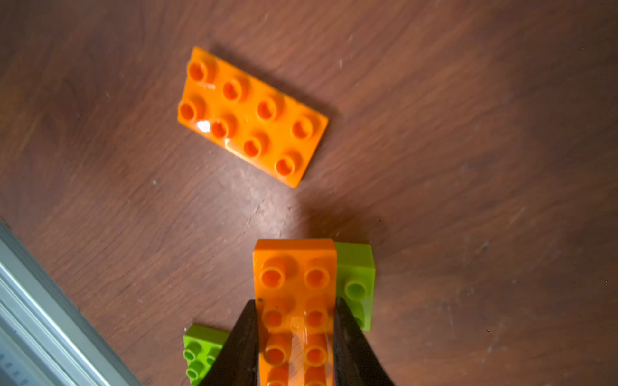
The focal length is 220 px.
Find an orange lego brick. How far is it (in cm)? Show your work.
Location: (248, 117)
Opposite edges: (185, 84), (312, 154)
Size in the image = √((312 - 185)² + (154 - 84)²) = 145 px
Real size ≈ 6.5 cm
Distance = focal length · real size / size in the image = 220 · 6.5 / 145 = 9.9 cm
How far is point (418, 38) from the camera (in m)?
0.084
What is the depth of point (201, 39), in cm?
10.1
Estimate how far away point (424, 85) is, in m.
0.088
